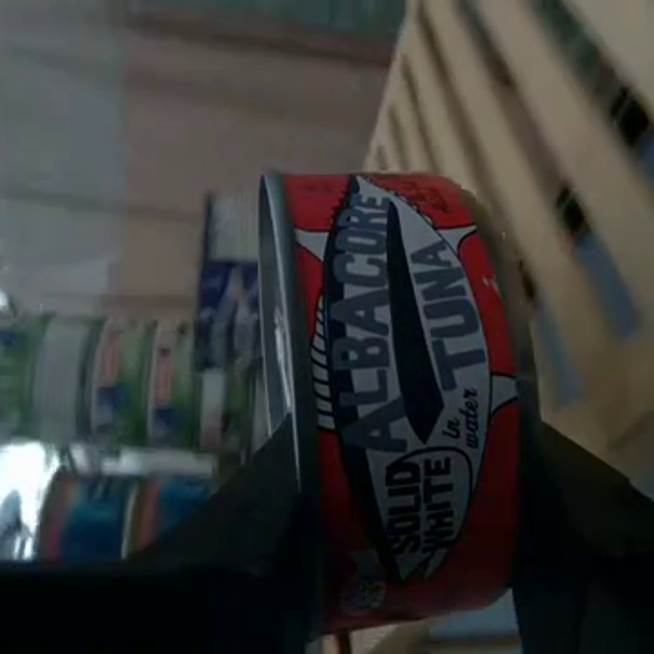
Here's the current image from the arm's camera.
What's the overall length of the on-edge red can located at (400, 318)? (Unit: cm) 6.8 cm
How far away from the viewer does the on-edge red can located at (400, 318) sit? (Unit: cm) 8.2 cm
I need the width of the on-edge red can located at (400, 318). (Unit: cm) 3.1 cm
